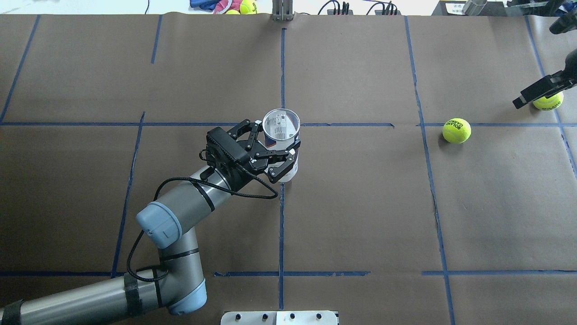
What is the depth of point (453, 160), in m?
0.86
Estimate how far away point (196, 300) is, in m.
0.59
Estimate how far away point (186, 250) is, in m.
0.60
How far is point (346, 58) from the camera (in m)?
0.98
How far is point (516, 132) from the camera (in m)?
0.89
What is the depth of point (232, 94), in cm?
93.0
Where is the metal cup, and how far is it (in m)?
(472, 7), 1.079 m
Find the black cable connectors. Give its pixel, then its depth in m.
(389, 9), 1.119 m
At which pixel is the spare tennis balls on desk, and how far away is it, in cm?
(247, 6), 111.0 cm
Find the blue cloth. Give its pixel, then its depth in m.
(205, 5), 1.177 m
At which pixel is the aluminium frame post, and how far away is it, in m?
(281, 9), 0.991 m
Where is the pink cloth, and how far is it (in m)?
(235, 4), 1.154 m
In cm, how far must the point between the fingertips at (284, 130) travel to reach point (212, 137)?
18.5
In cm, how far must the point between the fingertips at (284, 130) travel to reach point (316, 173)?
22.1
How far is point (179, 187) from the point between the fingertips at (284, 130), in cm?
24.5
